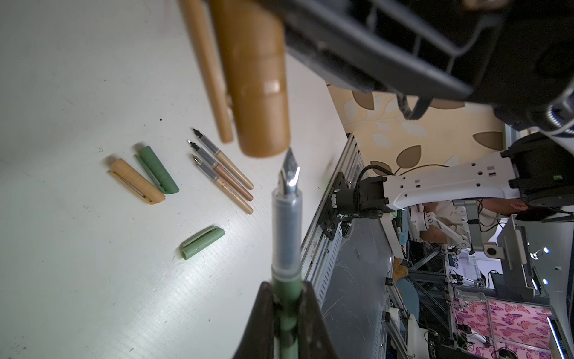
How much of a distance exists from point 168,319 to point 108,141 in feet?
0.629

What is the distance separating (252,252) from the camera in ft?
1.067

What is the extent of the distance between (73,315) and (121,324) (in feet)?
0.128

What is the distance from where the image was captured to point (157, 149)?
24.1cm

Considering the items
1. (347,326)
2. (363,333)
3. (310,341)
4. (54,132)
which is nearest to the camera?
(310,341)

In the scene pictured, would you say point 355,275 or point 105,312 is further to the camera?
point 355,275

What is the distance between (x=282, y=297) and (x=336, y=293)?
496 mm

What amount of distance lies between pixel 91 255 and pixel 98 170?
2.97 inches

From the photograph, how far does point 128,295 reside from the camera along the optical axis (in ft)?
0.662

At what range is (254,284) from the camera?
32.1 cm

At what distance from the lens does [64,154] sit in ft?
0.595

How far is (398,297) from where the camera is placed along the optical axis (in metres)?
0.816

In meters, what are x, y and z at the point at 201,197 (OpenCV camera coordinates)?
(-0.116, 0.024, 0.273)

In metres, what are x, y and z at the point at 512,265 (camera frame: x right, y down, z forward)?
(0.709, 0.252, 0.625)

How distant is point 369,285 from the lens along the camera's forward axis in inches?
26.55

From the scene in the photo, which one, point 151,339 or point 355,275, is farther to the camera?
point 355,275

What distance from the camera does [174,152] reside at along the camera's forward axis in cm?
25.5
